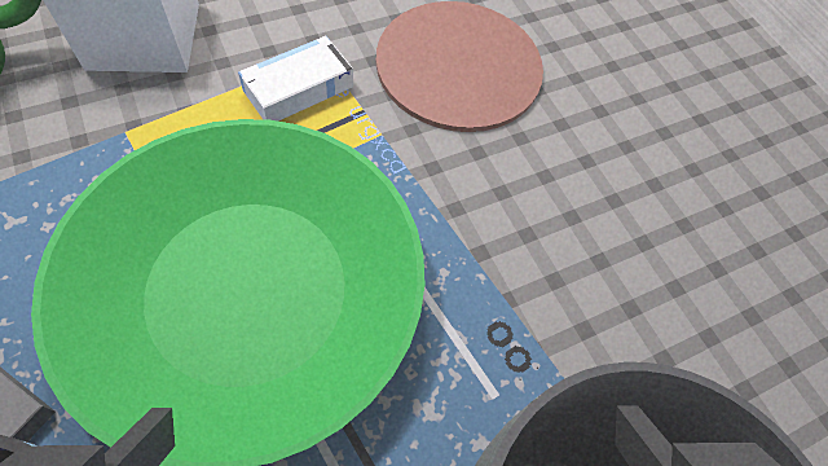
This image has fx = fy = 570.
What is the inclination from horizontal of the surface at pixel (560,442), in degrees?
73 deg.

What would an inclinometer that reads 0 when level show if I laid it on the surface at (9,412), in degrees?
0 deg.

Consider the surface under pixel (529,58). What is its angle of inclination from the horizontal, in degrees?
0 deg.

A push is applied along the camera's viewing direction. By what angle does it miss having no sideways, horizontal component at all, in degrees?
28 deg.

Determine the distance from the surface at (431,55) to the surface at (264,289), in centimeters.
15.9 cm.

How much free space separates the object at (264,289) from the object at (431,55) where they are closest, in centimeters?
5.4 cm.

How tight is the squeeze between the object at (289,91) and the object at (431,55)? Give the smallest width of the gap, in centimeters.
1.5 cm.

